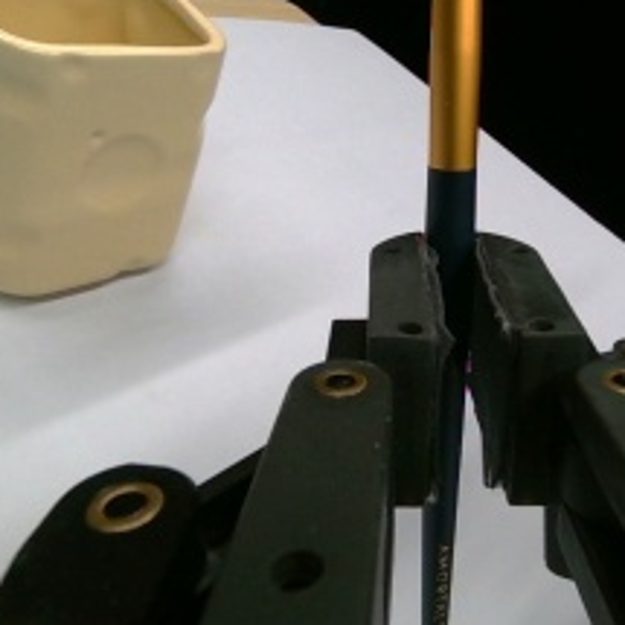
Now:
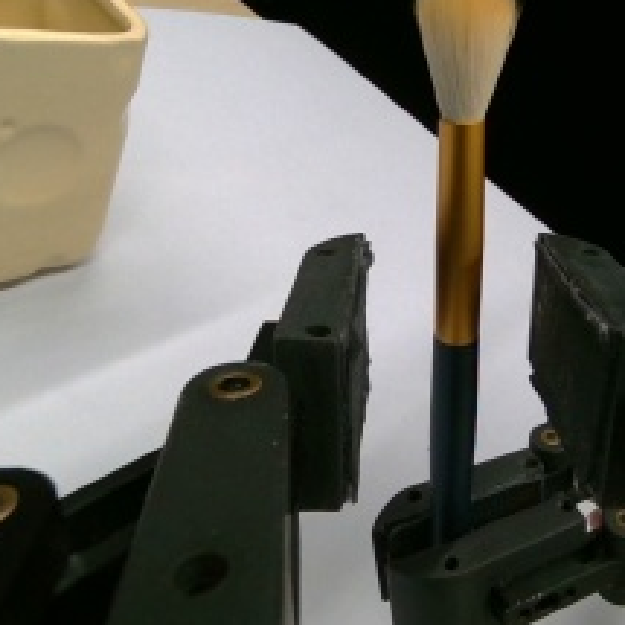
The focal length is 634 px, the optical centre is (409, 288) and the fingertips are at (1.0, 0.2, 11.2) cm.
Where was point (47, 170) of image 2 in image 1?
[131, 177]
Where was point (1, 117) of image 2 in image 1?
[92, 128]
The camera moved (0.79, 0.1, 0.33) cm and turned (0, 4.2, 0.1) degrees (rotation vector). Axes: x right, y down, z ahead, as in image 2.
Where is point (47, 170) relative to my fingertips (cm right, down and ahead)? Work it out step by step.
Same point in image 1: (131, 177)
Lens distortion: small, but the shift is too small to rely on once the turn is undone
Estimated depth ≈ 21.7 cm
Right of the camera = (x - centre x) * depth / focal length = (47 - 409) * 21.7 / 634 = -12.4 cm
Down from the camera = (y - centre y) * depth / focal length = (170 - 288) * 21.7 / 634 = -4.0 cm
Offset = (right, down, depth) - fingertips = (-12.4, -4.0, 21.7) - (1.0, 0.2, 11.2) = (-13.4, -4.2, 10.5) cm
Is that point where the fingertips would close? no
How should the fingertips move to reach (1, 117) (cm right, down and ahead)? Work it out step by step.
Same point in image 1: (92, 128)
Lens distortion: small, but the shift is too small to rely on once the turn is undone
Estimated depth ≈ 19.1 cm
Right of the camera ≈ -12.5 cm
Down from the camera ≈ -5.2 cm
Offset = (right, down, depth) - fingertips = (-12.5, -5.2, 19.1) - (1.0, 0.2, 11.2) = (-13.5, -5.4, 7.9) cm
Is that point where the fingertips would close? no
